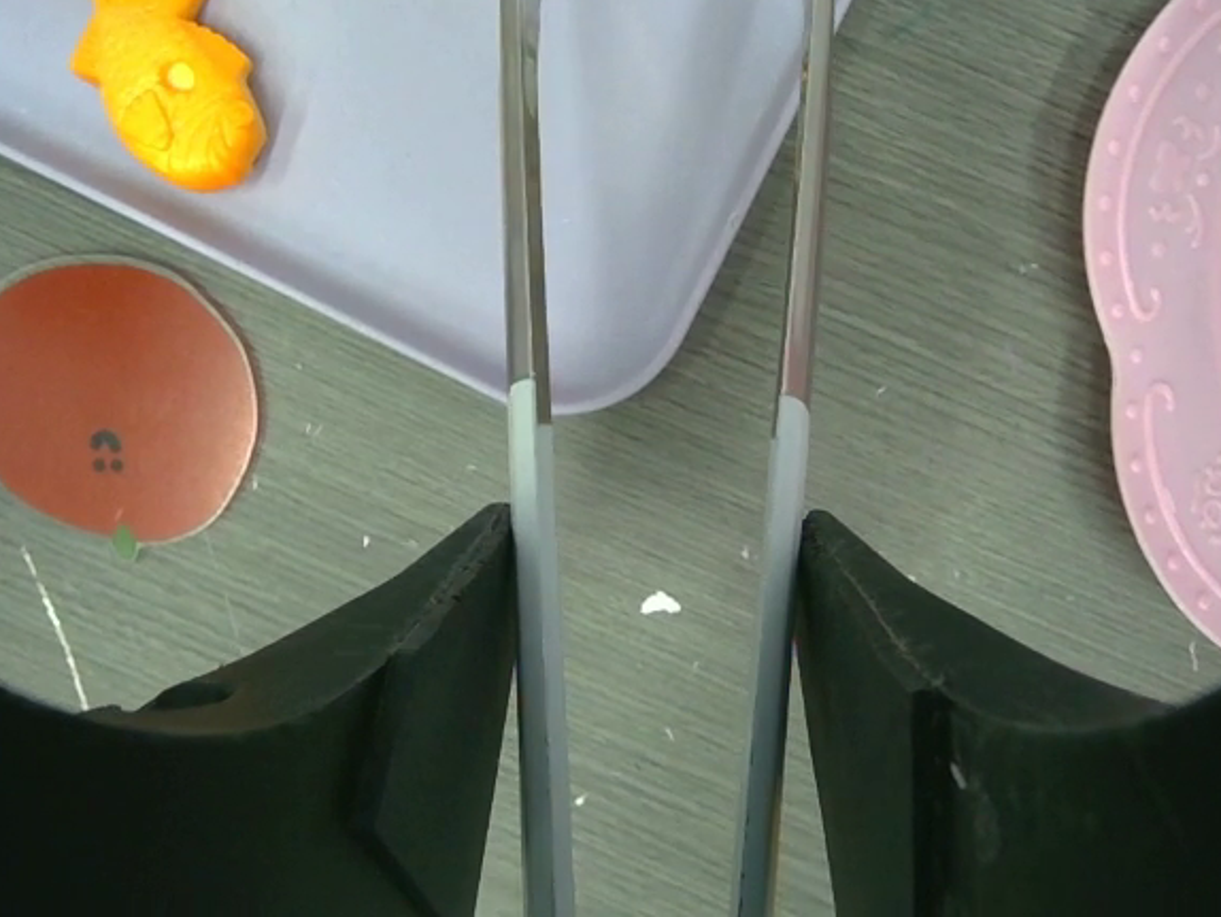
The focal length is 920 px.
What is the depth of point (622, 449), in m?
0.246
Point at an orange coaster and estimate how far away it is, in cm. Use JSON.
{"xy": [103, 364], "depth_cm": 25.1}
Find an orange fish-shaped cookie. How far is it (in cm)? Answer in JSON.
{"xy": [166, 71], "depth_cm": 22.1}
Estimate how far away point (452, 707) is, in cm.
10.1
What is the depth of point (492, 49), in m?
0.231
